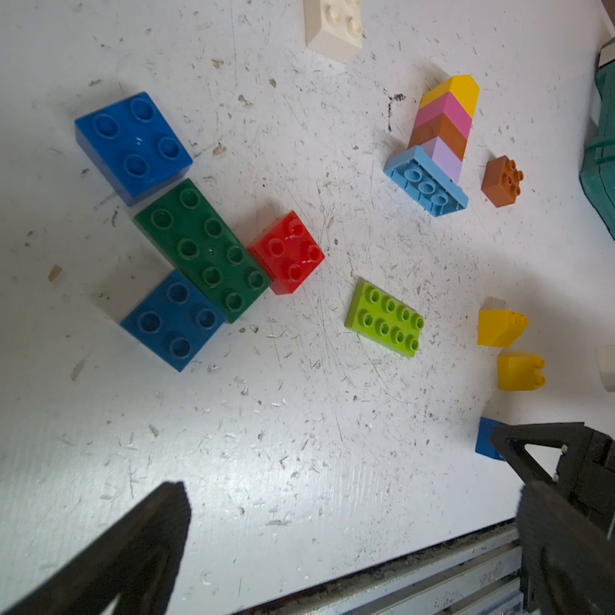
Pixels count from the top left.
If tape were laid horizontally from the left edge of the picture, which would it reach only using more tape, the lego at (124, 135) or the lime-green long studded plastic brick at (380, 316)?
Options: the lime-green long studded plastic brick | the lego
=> the lime-green long studded plastic brick
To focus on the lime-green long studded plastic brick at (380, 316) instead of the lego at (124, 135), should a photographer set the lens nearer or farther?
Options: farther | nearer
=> farther
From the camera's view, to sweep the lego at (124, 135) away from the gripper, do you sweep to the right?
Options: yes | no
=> no
